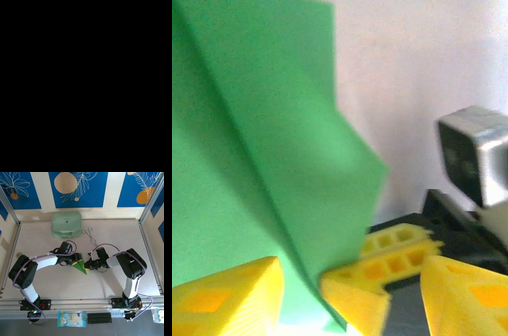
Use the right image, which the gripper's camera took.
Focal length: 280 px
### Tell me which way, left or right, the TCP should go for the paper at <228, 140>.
My answer: left.

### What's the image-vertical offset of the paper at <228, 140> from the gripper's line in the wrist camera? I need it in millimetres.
Move 35 millimeters up.

